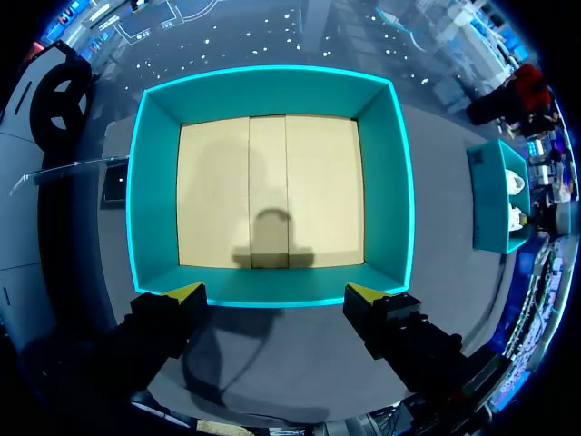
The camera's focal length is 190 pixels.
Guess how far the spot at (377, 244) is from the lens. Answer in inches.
11.4
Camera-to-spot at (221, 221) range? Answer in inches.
12.9
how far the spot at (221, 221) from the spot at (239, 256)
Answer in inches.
2.7
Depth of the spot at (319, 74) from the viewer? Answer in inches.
8.0
